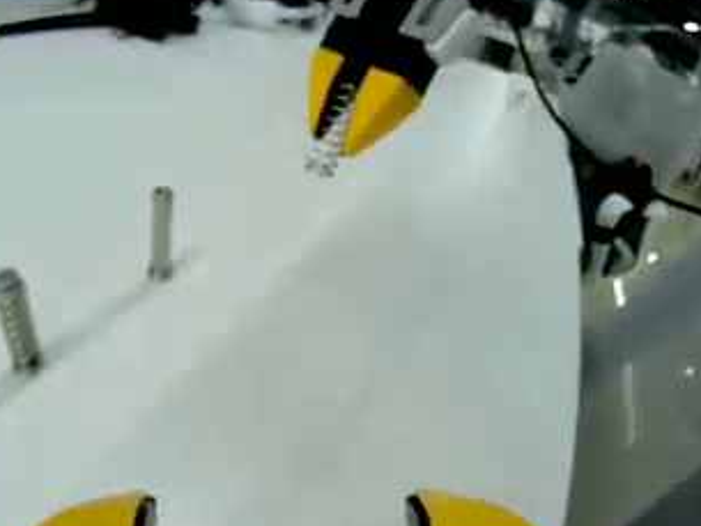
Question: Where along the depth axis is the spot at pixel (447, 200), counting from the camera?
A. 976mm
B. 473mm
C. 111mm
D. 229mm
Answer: B. 473mm

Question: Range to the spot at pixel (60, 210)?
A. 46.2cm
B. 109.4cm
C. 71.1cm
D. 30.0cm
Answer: D. 30.0cm

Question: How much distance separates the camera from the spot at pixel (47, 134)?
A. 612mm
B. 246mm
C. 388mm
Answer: C. 388mm

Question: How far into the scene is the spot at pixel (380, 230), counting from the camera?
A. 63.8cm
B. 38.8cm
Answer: B. 38.8cm

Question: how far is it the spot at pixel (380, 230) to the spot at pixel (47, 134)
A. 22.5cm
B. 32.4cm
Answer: B. 32.4cm

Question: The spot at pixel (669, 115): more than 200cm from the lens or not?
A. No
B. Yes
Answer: A. No

